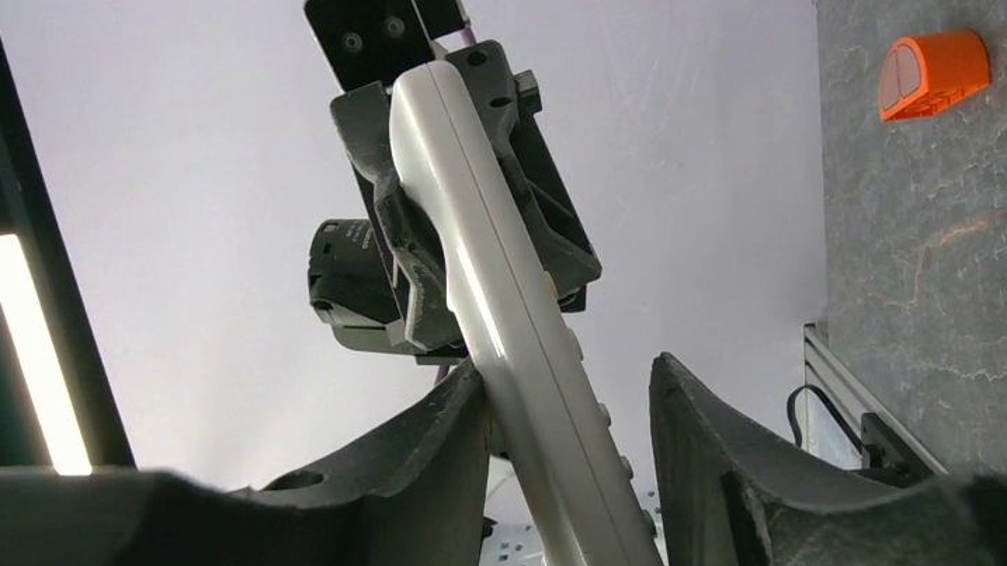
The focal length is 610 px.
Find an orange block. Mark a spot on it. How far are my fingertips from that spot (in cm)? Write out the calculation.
Where the fingertips would meet: at (573, 364), depth ≈ 15.0 cm
Orange block: at (936, 75), depth ≈ 31.1 cm
Forward = object depth − fingertip depth = 31.1 − 15.0 = 16.1 cm
Right of the fingertips ≈ 18.6 cm
Down from the fingertips ≈ -13.1 cm
Straight-line distance = √(forward² + right² + down²) = √(16.1² + 18.6² + (-13.1)²) = 27.9 cm
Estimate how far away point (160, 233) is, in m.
0.762
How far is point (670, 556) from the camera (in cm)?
12.1
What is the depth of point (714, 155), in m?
0.684
